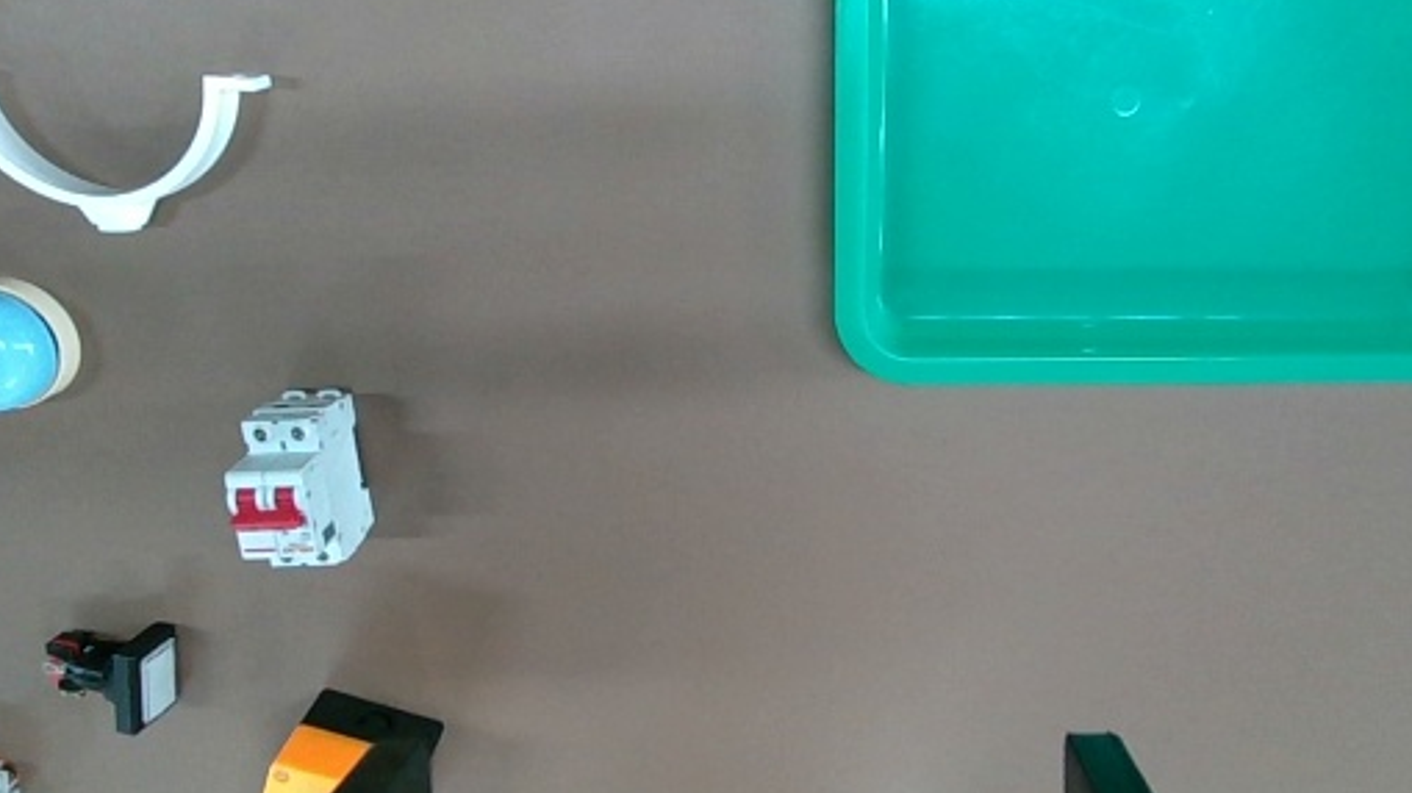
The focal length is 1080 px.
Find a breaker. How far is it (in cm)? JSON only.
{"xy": [298, 492], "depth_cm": 48.8}
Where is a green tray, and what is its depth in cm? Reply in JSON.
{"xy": [1210, 56], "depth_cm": 49.6}
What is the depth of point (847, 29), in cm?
46.6
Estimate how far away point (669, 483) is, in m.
0.56
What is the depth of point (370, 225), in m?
0.51
